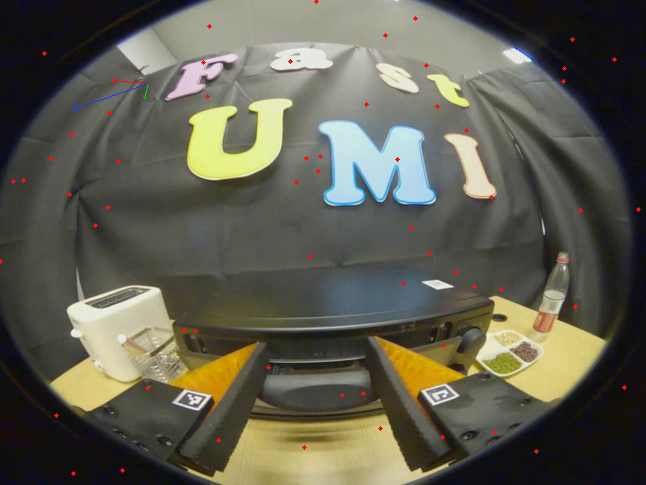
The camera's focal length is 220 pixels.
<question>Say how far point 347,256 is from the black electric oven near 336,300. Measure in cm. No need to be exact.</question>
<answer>37 cm</answer>
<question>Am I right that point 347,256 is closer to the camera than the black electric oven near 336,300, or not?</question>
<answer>No</answer>
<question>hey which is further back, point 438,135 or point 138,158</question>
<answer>Point 438,135</answer>
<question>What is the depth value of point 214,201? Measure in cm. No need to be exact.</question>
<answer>54 cm</answer>
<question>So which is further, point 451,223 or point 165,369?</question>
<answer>Point 451,223</answer>
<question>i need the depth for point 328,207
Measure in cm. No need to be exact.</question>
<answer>60 cm</answer>
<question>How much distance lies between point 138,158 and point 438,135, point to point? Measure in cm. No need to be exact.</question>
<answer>112 cm</answer>
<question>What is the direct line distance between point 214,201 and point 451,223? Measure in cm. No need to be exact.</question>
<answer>75 cm</answer>
